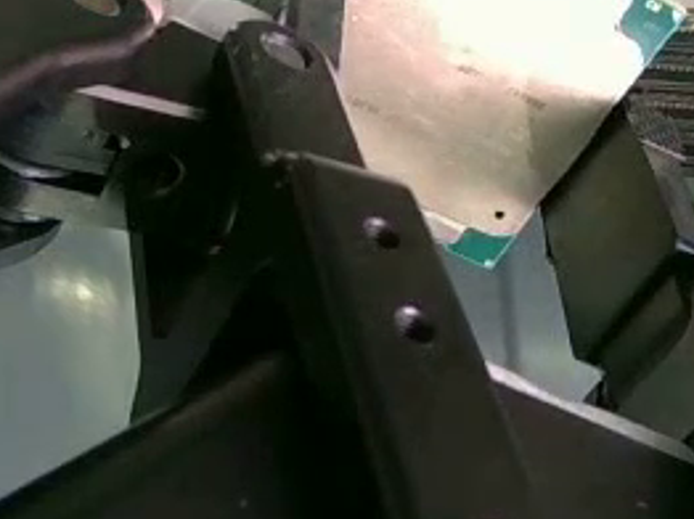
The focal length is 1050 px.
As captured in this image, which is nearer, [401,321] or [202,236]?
[401,321]

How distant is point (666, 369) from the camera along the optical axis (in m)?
0.115

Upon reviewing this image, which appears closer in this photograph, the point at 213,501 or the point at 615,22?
the point at 213,501

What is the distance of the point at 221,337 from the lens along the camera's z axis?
0.099 meters

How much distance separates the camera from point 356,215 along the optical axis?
0.297ft

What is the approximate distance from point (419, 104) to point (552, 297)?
94 mm

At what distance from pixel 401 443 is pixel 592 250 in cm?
7.8

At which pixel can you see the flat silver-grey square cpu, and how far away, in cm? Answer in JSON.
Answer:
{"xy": [480, 35], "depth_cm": 14.3}

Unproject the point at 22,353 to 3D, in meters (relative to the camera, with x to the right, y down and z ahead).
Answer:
(-0.063, 0.018, 0.212)

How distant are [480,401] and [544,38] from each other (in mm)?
79

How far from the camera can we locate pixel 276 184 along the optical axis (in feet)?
0.311

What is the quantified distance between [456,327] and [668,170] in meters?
0.066

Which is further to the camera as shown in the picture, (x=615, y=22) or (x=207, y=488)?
(x=615, y=22)

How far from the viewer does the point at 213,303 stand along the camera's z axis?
0.336 ft

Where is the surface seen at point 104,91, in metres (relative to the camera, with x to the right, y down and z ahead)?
(-0.025, -0.017, 0.107)

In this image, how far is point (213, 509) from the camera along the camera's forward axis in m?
0.071

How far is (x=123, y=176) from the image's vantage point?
0.114 meters

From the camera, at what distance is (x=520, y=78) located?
5.77 inches
